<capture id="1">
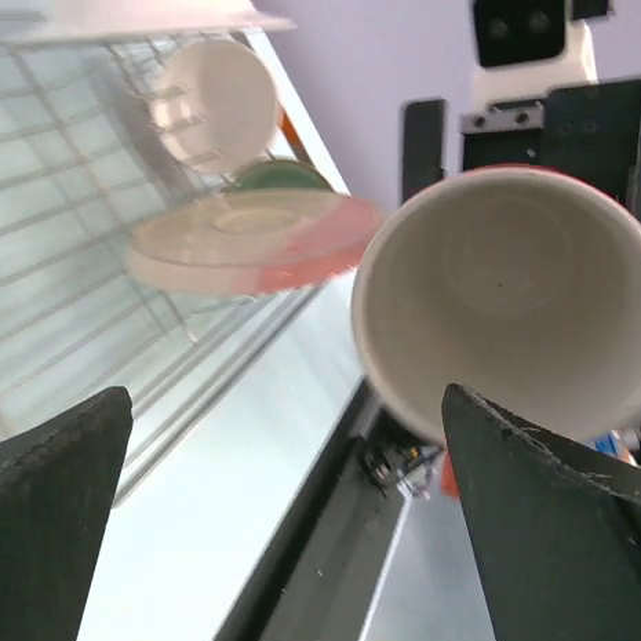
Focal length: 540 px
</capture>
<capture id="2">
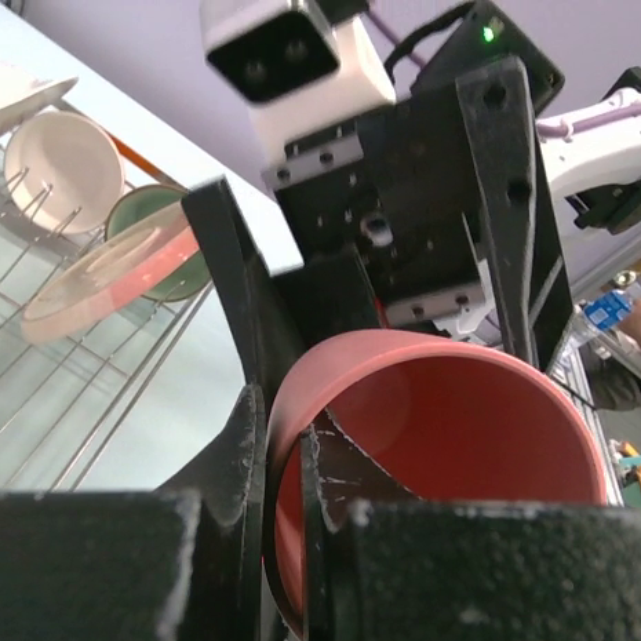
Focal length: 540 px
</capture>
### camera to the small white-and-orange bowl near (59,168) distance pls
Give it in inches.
21 inches.

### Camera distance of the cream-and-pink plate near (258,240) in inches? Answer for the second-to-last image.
15 inches.

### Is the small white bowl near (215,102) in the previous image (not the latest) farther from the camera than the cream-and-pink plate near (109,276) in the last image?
Yep.

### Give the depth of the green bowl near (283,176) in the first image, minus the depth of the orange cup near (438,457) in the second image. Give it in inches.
13 inches.

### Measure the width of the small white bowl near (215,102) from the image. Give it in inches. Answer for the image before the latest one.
5 inches.

